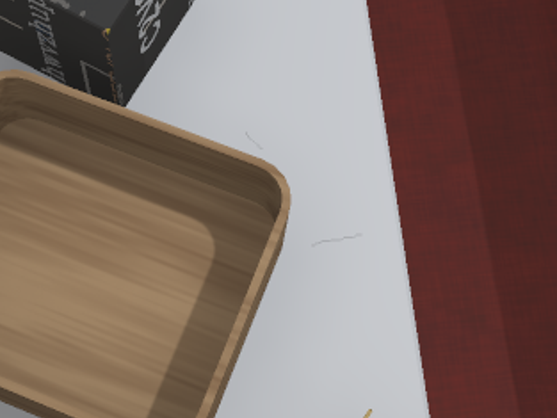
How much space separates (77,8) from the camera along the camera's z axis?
427mm

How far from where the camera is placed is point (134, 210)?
0.478 meters

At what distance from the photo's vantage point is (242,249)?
47.5cm

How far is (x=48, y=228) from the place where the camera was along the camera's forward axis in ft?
1.553

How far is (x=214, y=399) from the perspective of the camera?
0.417 meters

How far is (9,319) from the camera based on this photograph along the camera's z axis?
0.460 m

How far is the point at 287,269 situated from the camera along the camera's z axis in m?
0.476
